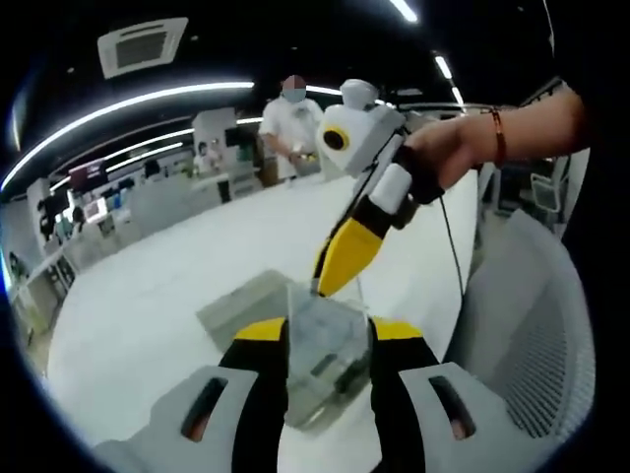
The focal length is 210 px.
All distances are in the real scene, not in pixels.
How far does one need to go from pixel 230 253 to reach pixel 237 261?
0.197 ft

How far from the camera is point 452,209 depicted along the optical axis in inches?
25.19

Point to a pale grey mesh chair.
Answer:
(536, 334)

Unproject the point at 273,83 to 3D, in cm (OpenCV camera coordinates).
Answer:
(-110.9, -322.4, 367.6)

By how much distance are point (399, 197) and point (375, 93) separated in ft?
0.367

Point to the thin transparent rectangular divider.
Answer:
[322,341]

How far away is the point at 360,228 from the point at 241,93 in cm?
517.2

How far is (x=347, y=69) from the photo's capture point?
3525 millimetres

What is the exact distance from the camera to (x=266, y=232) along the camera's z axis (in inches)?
25.93

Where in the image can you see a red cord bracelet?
(497, 133)

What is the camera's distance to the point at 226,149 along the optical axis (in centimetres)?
325.0

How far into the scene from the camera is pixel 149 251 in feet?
2.077

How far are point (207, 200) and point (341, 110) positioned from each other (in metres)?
2.964

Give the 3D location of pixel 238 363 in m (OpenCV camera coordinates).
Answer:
(-0.032, 0.049, 0.062)

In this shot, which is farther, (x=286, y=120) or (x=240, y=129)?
(x=240, y=129)

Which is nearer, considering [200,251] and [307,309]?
[307,309]

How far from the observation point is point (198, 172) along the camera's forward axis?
3189 millimetres

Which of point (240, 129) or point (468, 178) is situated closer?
point (468, 178)

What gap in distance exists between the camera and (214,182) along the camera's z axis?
2.623 meters

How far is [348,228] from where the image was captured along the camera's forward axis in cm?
13.4

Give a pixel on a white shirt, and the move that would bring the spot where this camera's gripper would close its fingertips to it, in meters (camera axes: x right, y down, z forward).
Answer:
(288, 124), offset (-0.257, -0.837, 1.282)
